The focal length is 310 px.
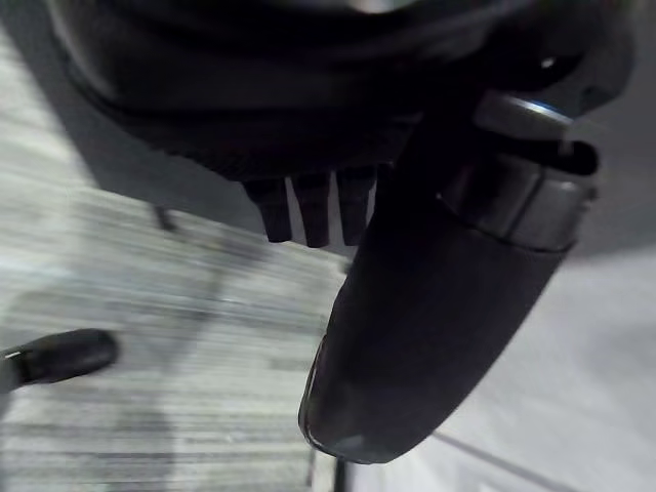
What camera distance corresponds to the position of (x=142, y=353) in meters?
0.568

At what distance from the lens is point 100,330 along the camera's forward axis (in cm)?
52.9

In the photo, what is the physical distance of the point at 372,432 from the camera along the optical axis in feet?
0.234

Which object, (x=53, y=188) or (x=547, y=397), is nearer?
(x=547, y=397)

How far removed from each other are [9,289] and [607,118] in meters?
0.756

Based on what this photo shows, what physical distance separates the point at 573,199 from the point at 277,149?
2.01 inches

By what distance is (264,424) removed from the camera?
2.186 feet

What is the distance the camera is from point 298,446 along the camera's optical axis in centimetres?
70.3

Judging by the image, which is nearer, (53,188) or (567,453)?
(567,453)

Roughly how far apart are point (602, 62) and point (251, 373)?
0.722 metres

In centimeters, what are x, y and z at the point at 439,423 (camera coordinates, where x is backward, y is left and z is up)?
(-7.0, -2.2, -3.8)

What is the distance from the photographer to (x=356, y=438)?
0.239 ft

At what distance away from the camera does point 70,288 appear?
530 mm

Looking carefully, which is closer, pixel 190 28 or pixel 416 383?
pixel 190 28

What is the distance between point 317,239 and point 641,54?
0.468 ft

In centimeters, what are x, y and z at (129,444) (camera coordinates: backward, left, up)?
(-54.3, 37.7, -32.9)

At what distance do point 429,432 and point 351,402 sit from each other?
0.073 feet

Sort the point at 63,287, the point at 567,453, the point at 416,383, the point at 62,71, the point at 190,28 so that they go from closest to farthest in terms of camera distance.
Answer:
1. the point at 190,28
2. the point at 416,383
3. the point at 62,71
4. the point at 567,453
5. the point at 63,287

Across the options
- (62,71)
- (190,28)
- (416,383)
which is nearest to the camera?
(190,28)

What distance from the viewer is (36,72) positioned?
5.23 inches

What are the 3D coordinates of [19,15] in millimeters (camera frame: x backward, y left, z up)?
(-115, 127, 96)

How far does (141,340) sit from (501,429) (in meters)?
0.600

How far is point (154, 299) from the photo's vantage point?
58.9 centimetres
